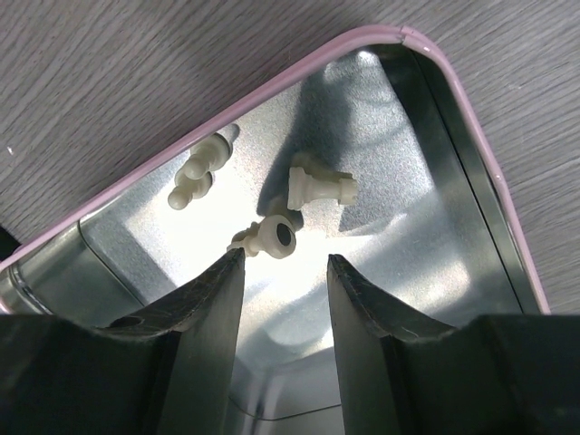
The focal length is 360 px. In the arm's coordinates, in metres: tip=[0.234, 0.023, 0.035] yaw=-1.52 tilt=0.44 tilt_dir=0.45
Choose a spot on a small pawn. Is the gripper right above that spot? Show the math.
Small pawn: at (188, 189)
Going straight down, the gripper lands at: (284, 259)
Offset right in the image ≈ -0.041 m
Offset up in the image ≈ 0.028 m
Image right, in the arm's axes = (cos(yaw), sin(yaw)) = (cos(-1.52), sin(-1.52)) = (0.051, -0.999)
Image up, in the arm's axes = (-sin(yaw), cos(yaw)) = (0.999, 0.051)
Move = offset right × image right + offset up × image up = -0.041 × (0.051, -0.999) + 0.028 × (0.999, 0.051) = (0.026, 0.042) m
Target = tip + move = (0.234, 0.023) + (0.026, 0.042) = (0.260, 0.065) m
Distance to move = √(0.026² + 0.042²) = 0.049 m
Lined up (within 0.02 m)? 0.049 ≥ 0.02, so no
